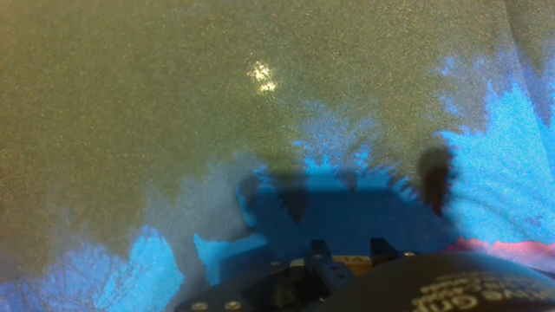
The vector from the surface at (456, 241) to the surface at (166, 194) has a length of 7 inches.
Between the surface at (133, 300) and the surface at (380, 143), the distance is 7 inches.
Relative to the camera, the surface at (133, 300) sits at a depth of 10 inches.
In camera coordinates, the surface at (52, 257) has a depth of 9 inches.
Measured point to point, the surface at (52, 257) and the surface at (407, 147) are 9 inches apart.
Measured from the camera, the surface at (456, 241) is 10 inches away.
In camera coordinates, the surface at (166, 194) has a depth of 9 inches.
